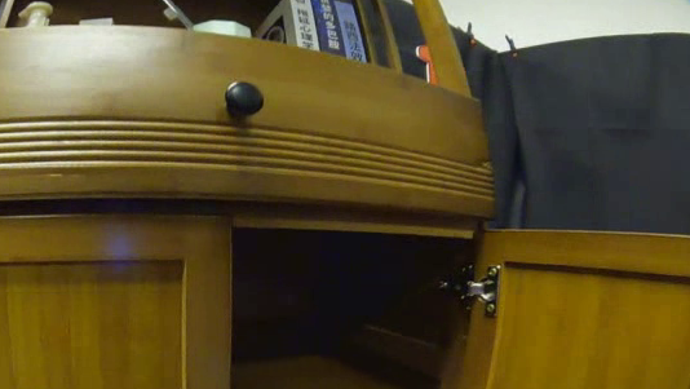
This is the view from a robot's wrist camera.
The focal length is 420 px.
### Say the depth of the point at [146, 123]. Use millimeters. Digits only.
227

### Which is nearest the camera out of the point at [469, 40] and the shoe cabinet at [39, 375]?
shoe cabinet at [39, 375]

### distance camera the point at [132, 45]
Use millimeters. Digits only.
230

### how far away is the shoe cabinet at [39, 375] from the point at [243, 208]
Use millimeters. Digits only.
178

### For this image, determine the depth of the point at [255, 197]. Use millimeters. Digits only.
256

### How far into the scene is the point at [243, 208], counting from the camera? Use millimeters. Digits only.
257

### From the viewpoint of this shot, is the point at [310, 129] under 400mm away? Reply YES or NO.
YES

